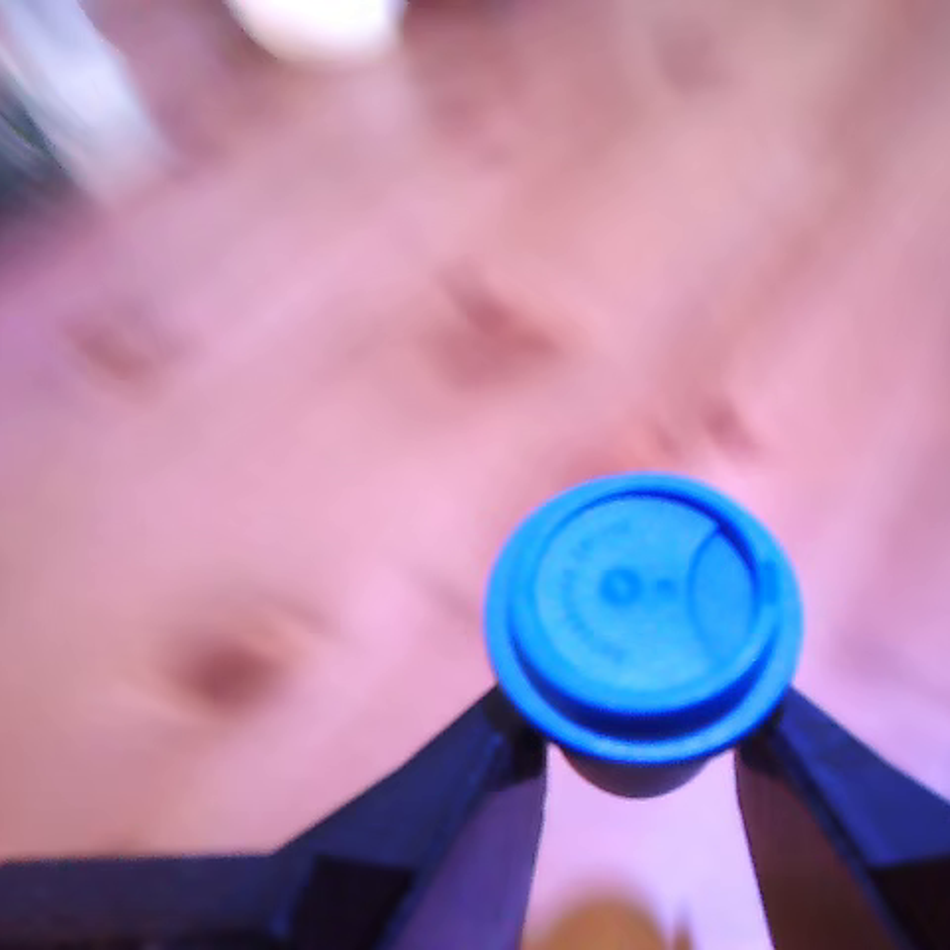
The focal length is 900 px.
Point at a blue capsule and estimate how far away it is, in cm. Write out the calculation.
Position in the image: (642, 616)
Endpoints: (485, 622), (802, 622)
Span in pixels = 802 − 485 = 317 px
Physical span ≈ 3.5 cm
Distance from the camera = focal length × physical span ÷ span in pixels = 900 × 3.5 ÷ 317 = 9.9 cm
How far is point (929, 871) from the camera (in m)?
0.064
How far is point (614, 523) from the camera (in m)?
0.103
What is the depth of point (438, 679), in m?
0.211
